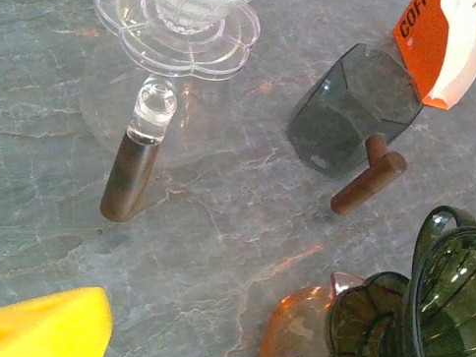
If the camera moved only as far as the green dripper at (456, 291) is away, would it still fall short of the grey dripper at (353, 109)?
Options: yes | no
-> yes
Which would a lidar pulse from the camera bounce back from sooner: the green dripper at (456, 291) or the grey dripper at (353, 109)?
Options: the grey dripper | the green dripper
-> the green dripper
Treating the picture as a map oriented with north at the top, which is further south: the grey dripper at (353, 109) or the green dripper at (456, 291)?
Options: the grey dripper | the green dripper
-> the green dripper
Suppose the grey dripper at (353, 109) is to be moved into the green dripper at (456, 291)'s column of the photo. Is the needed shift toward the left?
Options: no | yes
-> no
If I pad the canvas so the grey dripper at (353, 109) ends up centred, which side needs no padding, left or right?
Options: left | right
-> left
